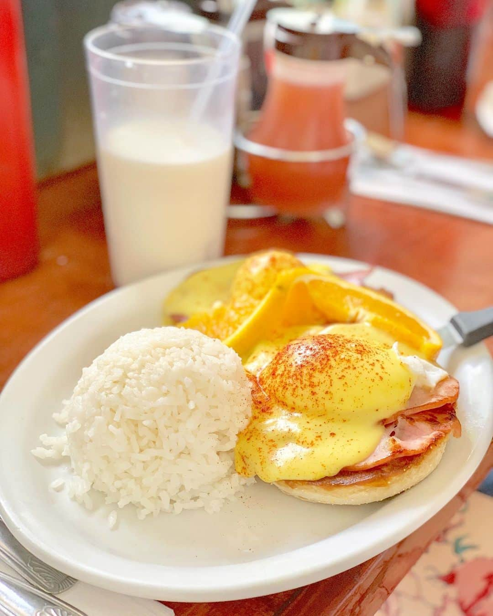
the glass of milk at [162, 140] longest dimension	13.7 centimeters.
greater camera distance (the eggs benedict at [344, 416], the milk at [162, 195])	The milk.
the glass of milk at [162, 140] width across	7.6 centimeters.
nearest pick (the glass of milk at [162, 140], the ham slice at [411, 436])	The ham slice.
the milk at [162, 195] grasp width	7.1 centimeters.
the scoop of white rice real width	9.1 centimeters.
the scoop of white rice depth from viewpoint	45.0 centimeters.
